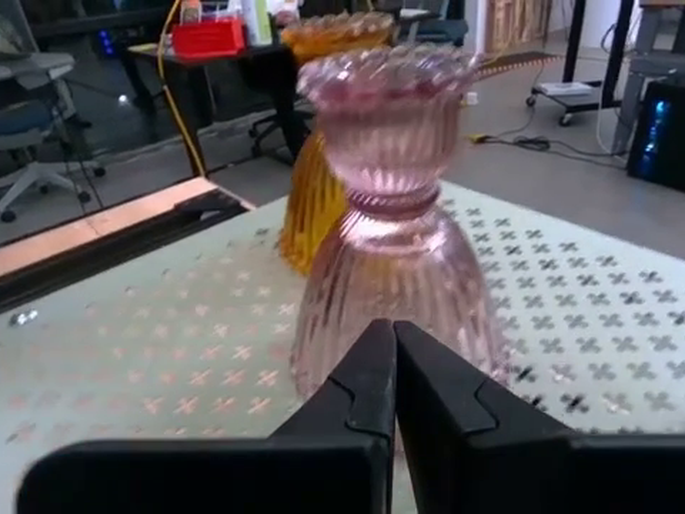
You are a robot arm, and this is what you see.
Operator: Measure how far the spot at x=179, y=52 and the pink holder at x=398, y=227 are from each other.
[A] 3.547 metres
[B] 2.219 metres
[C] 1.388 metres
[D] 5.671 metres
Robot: [B]
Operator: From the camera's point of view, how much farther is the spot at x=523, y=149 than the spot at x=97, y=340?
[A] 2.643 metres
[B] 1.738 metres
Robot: [A]
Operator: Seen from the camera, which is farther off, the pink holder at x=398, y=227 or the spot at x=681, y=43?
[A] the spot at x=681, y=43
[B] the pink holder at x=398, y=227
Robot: [A]
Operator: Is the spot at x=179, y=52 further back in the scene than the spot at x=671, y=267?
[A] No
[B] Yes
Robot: [B]
